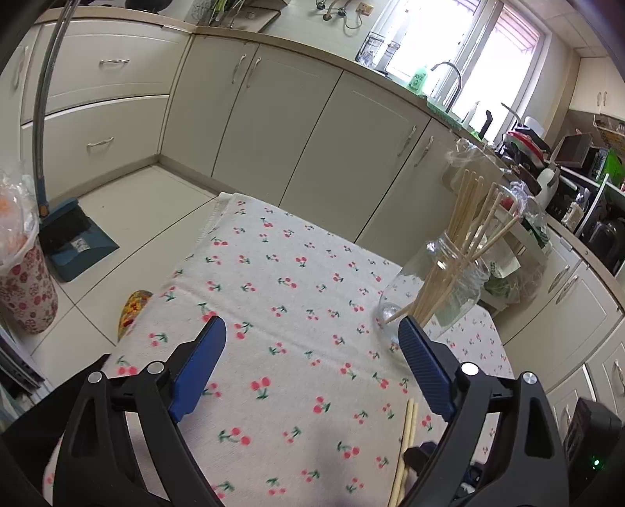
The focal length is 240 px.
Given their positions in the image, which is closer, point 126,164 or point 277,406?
point 277,406

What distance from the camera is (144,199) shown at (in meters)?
0.84

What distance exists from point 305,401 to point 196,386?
10.3 centimetres

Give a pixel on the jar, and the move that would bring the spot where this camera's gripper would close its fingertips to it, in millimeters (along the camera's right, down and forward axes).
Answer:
(441, 288), offset (117, -4, 60)

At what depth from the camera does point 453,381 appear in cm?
6.4

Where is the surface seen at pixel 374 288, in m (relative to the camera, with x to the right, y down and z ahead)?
(0.082, 0.044, 0.298)

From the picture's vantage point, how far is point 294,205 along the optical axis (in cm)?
104.4

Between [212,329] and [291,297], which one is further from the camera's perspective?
[291,297]

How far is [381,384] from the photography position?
7.38 inches

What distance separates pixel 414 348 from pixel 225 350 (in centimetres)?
12.5

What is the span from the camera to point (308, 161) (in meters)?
0.93

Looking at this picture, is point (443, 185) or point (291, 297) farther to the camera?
point (443, 185)

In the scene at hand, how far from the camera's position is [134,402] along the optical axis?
0.05 m

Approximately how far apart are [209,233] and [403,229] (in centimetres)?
88.8

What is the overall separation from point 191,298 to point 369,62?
1.55 m

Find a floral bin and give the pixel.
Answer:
[23, 288]

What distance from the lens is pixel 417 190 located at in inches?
34.21

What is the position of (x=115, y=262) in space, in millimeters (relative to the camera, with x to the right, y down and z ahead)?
(-624, 28, 580)

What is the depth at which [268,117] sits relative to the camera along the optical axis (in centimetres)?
85.6
